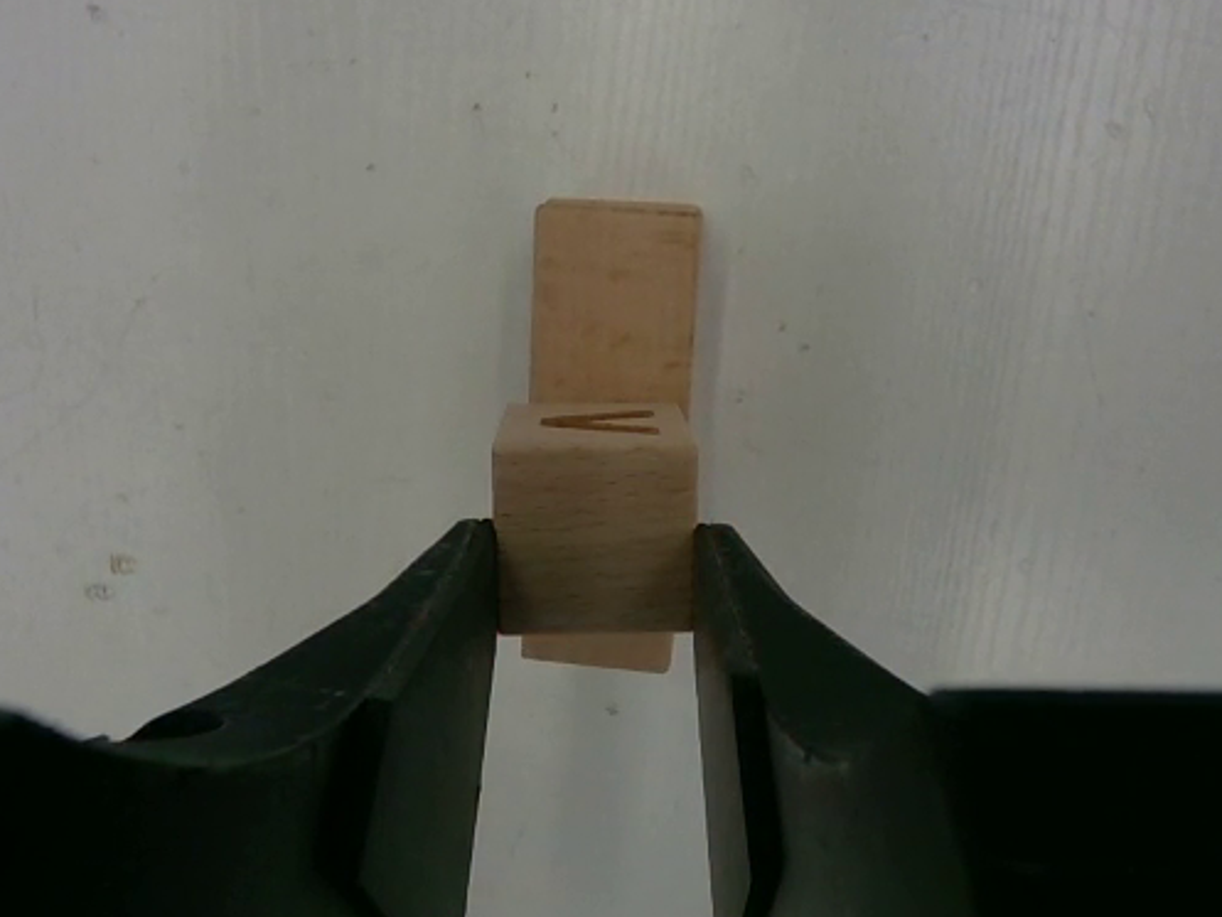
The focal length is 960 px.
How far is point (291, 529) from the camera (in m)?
0.234
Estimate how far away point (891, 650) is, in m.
0.227
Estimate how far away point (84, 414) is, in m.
0.233
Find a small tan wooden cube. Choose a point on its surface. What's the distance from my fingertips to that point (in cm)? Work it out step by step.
Where the fingertips would meet: at (587, 599), depth ≈ 14.8 cm
Small tan wooden cube: at (593, 480), depth ≈ 14.5 cm
Forward = object depth − fingertip depth = 14.5 − 14.8 = -0.3 cm
Right of the fingertips ≈ 0.1 cm
Down from the fingertips ≈ -1.8 cm
Total distance = √(forward² + right² + down²) = √((-0.3)² + 0.1² + (-1.8)²) = 1.8 cm
